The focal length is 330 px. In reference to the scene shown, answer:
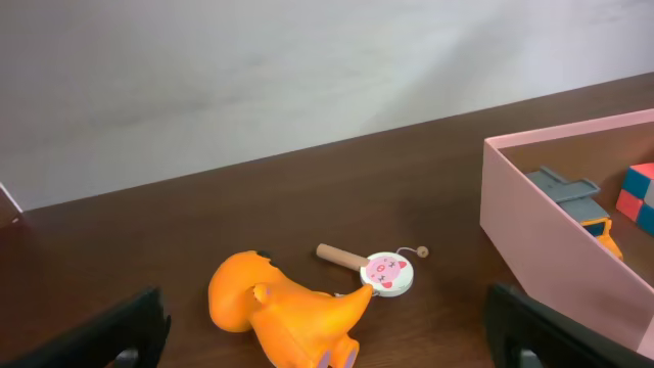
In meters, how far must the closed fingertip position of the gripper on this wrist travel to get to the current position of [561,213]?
0.188

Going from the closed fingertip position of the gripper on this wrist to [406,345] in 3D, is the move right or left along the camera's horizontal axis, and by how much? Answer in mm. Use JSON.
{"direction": "right", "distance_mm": 63}

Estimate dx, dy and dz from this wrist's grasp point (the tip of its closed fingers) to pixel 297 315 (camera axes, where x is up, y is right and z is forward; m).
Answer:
(-0.057, -0.020, 0.136)

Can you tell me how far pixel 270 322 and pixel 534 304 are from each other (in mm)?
195

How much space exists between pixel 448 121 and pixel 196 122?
1.496 feet

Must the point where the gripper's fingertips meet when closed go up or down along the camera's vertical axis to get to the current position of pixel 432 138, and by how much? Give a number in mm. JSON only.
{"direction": "up", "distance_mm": 113}

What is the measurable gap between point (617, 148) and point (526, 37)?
354 mm

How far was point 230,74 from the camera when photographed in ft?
1.814

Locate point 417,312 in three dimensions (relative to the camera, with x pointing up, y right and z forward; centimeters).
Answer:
(-10.9, 7.7, 28.4)

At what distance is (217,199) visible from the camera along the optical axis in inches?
20.49

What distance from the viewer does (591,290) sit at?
19.6 cm

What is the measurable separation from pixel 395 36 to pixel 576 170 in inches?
13.93

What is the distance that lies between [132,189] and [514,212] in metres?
0.625

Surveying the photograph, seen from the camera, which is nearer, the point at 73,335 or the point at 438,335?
the point at 73,335

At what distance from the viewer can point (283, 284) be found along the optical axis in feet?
0.889

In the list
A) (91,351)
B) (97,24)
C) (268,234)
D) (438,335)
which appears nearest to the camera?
(91,351)

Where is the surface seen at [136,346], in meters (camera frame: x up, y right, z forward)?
(-0.039, -0.047, 0.081)

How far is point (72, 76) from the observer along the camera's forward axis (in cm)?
53.0

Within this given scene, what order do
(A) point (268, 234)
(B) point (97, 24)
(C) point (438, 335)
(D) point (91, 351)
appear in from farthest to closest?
(B) point (97, 24), (A) point (268, 234), (C) point (438, 335), (D) point (91, 351)

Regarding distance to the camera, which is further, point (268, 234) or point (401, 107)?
point (401, 107)

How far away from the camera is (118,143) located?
58.6cm

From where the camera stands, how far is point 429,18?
1.788ft

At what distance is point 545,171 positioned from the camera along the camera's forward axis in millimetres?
311

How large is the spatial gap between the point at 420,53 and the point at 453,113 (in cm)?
13.3

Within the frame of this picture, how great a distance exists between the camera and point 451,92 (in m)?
0.607

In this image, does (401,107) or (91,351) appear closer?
(91,351)

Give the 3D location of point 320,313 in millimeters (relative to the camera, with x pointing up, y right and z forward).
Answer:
(-90, -5, 232)
